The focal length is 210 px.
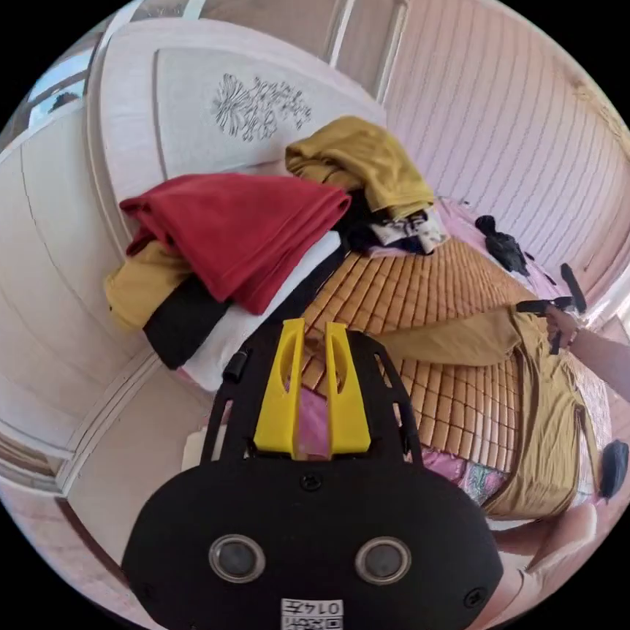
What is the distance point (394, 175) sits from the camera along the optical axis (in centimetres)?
35.9

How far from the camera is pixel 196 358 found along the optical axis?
24.6 centimetres

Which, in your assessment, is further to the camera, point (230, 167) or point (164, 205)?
point (230, 167)

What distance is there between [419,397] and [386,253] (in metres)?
0.350

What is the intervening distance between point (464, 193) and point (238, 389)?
225.7 cm

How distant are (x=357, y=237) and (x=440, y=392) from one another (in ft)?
1.230

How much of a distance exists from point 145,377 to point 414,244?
1262 millimetres

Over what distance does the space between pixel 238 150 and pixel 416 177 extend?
0.471 m

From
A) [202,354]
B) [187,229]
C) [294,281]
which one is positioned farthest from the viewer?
[294,281]

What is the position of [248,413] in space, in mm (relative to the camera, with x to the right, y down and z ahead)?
(-24, 35, 68)

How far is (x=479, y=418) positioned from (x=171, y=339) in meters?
0.478

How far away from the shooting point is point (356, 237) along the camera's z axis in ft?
1.530

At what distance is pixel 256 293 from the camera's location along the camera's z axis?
242mm

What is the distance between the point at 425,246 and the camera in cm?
47.8

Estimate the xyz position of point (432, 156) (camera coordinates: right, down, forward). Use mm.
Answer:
(1048, -1447, 1352)

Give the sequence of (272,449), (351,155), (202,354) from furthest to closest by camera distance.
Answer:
(351,155), (202,354), (272,449)

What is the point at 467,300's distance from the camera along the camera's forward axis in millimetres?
463

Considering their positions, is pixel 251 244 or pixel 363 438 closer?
pixel 363 438

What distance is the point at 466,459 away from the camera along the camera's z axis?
216 mm

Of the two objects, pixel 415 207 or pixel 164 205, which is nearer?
pixel 164 205

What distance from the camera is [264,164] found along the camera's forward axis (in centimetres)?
54.8

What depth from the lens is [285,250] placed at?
262mm

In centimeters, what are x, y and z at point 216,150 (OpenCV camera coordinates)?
(-25.1, -41.8, 39.0)
